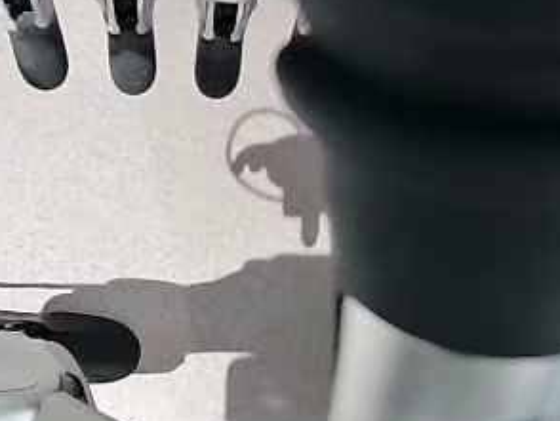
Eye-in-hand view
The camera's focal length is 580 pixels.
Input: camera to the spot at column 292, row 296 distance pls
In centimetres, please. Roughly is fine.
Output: 69 centimetres
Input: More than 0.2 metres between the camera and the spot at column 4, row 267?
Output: yes
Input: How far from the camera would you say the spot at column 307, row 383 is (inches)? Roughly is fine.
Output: 27 inches
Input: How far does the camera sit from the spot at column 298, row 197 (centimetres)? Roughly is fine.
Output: 71 centimetres
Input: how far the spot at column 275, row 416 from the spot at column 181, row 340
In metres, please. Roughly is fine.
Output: 0.14 metres
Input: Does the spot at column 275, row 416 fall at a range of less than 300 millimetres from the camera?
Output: no
